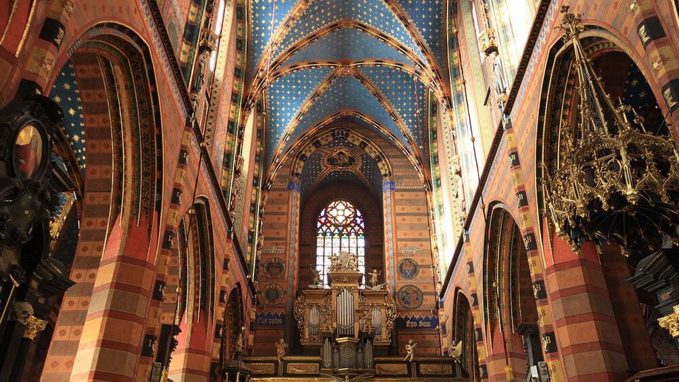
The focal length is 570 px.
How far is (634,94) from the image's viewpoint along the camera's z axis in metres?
9.84

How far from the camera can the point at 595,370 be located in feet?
27.8

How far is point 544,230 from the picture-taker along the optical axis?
9.79 m

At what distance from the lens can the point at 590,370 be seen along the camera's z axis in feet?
27.9

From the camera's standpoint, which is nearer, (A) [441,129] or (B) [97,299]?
(B) [97,299]

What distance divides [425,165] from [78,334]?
1589 cm

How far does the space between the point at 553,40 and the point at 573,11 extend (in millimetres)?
623

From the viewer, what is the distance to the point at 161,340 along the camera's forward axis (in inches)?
419

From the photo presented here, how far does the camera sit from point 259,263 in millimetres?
21266

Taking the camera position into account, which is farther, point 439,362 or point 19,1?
point 439,362

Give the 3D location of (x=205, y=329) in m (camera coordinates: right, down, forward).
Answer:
(-3.36, 3.47, 14.20)

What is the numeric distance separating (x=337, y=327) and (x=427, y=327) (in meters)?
3.94

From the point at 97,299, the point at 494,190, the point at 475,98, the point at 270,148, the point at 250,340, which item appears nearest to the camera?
the point at 97,299

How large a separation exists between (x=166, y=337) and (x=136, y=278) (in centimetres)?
186

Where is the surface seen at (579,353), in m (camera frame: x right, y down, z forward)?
(3.68, 2.50, 8.72)

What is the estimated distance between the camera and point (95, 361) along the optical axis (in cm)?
840

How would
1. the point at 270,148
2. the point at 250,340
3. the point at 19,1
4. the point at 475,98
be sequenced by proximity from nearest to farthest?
the point at 19,1 → the point at 475,98 → the point at 250,340 → the point at 270,148

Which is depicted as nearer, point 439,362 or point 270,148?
point 439,362

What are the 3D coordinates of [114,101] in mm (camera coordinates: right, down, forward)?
(-3784, -1502, 9547)

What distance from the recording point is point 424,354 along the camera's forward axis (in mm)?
20125

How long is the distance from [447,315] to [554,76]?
11580 mm

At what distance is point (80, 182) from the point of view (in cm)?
1136

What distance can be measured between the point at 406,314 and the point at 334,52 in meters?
10.2
